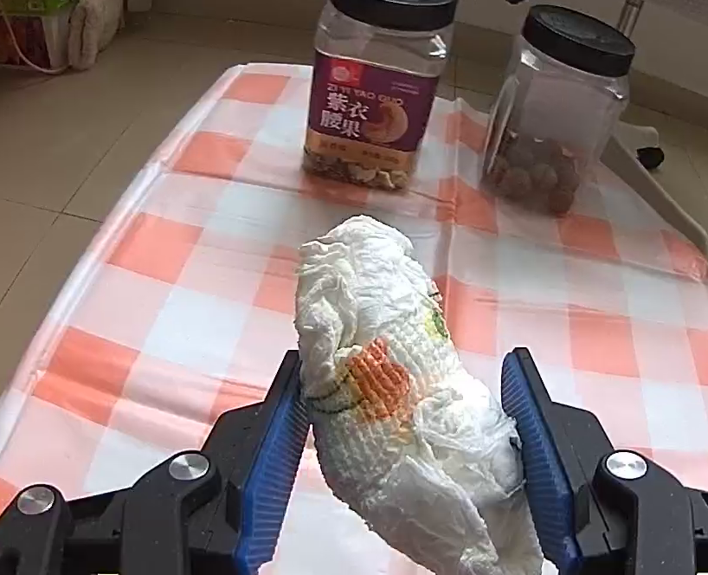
Between the crumpled white paper wad at (410, 406) and the spot at (85, 234), the object deeper in the scene is the spot at (85, 234).
Depth-wise, of the orange-and-white checked tablecloth at (627, 302) and the spot at (112, 354), the nearer is the spot at (112, 354).
Ranking the spot at (698, 565) and the spot at (660, 115) by depth, the farther comes out as the spot at (660, 115).
The crumpled white paper wad at (410, 406) and the spot at (112, 354) sit about 0.265m from each other.
